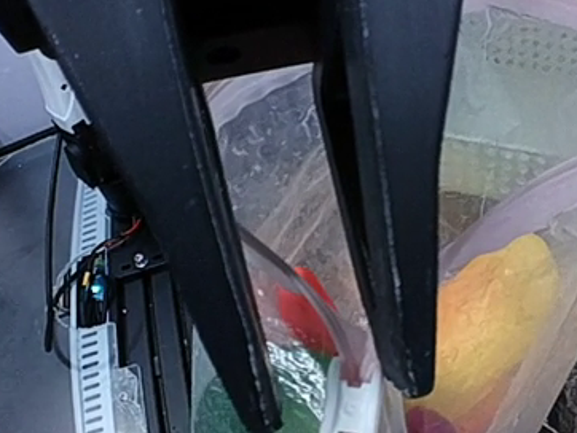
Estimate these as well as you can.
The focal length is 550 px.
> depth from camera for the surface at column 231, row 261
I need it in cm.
It's roughly 7.0 cm from the lens.
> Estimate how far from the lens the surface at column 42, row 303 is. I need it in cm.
Depth: 52.8 cm.
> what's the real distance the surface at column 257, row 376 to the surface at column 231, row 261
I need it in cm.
About 1.7 cm.
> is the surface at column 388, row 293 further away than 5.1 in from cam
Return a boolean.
false
